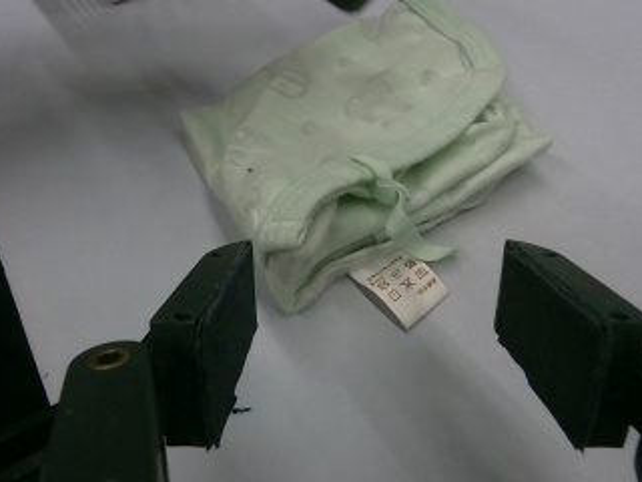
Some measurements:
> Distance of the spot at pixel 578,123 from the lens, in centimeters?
18 centimeters from the camera.
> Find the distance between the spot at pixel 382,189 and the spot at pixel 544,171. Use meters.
Estimated: 0.07 meters.
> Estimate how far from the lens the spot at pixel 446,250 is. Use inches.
About 6 inches from the camera.
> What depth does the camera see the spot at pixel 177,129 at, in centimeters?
The depth is 20 centimeters.
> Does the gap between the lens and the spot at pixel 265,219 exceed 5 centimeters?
yes
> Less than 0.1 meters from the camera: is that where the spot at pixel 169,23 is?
no
